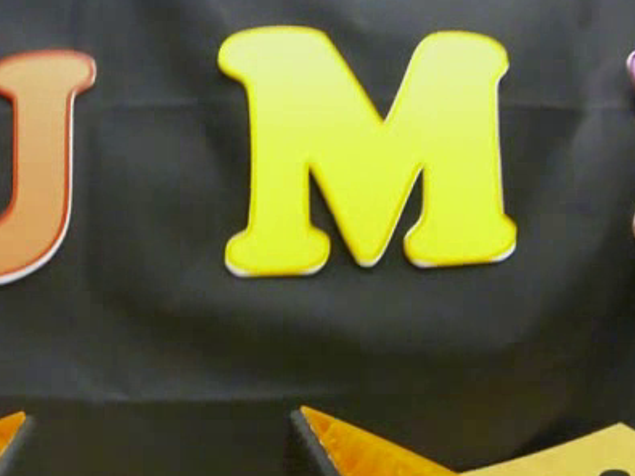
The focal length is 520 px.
Operator: Can you tell how far point (159, 378) is from the camera? Reply in plain English.
Robot: Point (159, 378) lies at roughly 0.514 meters from the camera.
Operator: Can you tell how far point (232, 362) is from the camera? Reply in plain English.
Robot: Point (232, 362) lies at roughly 0.530 meters from the camera.
Operator: Can you tell how far point (163, 335) is from the camera? Reply in plain English.
Robot: Point (163, 335) lies at roughly 0.513 meters from the camera.
Operator: Can you tell how far point (143, 187) is from the camera? Reply in plain English.
Robot: Point (143, 187) lies at roughly 0.503 meters from the camera.
Operator: Can you tell how far point (79, 357) is from the camera? Reply in plain English.
Robot: Point (79, 357) lies at roughly 0.494 meters from the camera.
Operator: Can you tell how far point (309, 57) is from the camera? Reply in plain English.
Robot: Point (309, 57) lies at roughly 0.524 meters from the camera.
Operator: how far point (143, 187) from point (79, 357)
Reply in plain English.
Robot: The distance of point (143, 187) from point (79, 357) is about 0.221 meters.
Operator: What is the distance between the camera and point (118, 410)? Reply in plain English.
Robot: Point (118, 410) is at a depth of 0.506 meters.
